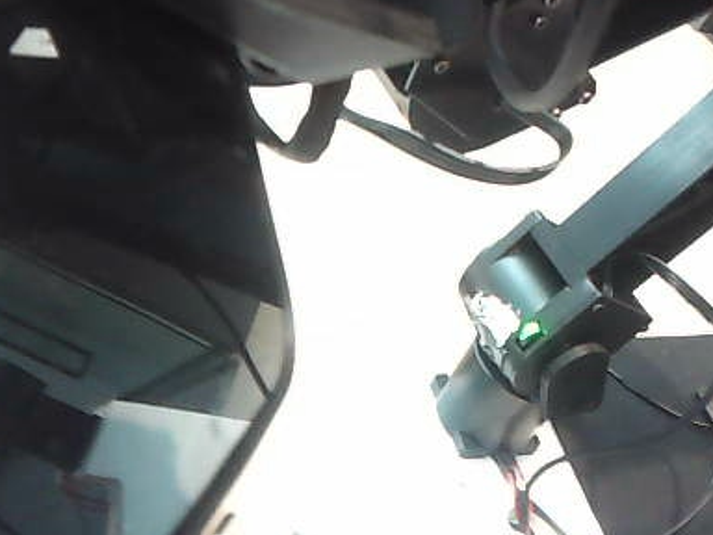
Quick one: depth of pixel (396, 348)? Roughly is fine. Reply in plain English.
About 56 cm.

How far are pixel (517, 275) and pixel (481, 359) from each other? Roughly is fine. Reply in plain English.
I'd say 6 cm.

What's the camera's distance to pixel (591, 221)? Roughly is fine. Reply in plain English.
Around 42 cm.

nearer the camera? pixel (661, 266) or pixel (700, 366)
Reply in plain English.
Pixel (661, 266) sits closer.

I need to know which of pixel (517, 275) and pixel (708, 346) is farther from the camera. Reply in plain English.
I think pixel (708, 346).

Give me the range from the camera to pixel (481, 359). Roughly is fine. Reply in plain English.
I'd say 48 cm.

